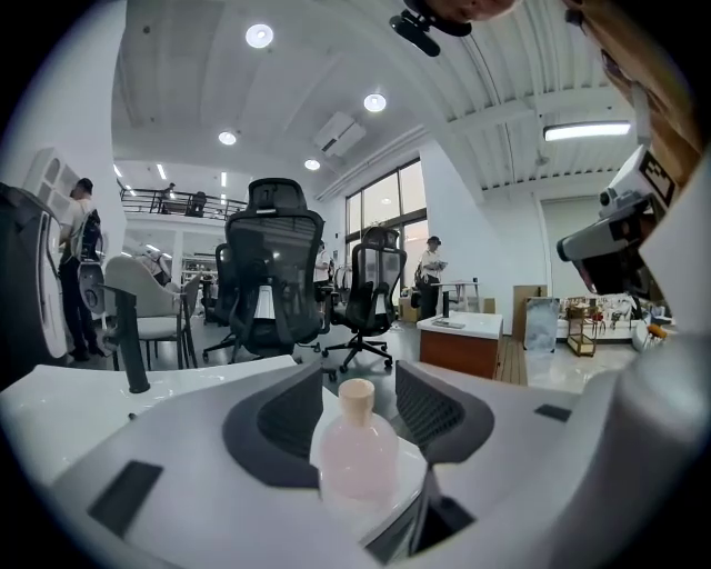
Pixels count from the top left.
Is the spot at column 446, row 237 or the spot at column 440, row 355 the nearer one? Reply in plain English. Depth-wise, of the spot at column 446, row 237 and the spot at column 440, row 355, the nearer is the spot at column 440, row 355.
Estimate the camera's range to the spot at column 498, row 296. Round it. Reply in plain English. From where the picture was taken, the spot at column 498, row 296 is about 2.5 m away.
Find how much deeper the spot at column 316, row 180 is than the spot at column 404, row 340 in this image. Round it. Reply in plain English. The front-to-back separation from the spot at column 404, row 340 back to the spot at column 316, row 180 is 3.4 m.
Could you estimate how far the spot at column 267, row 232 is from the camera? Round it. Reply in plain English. From the lens, the spot at column 267, row 232 is about 0.7 m away.
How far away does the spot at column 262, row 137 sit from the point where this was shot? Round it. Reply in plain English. The camera sees the spot at column 262, row 137 at a depth of 3.5 m.
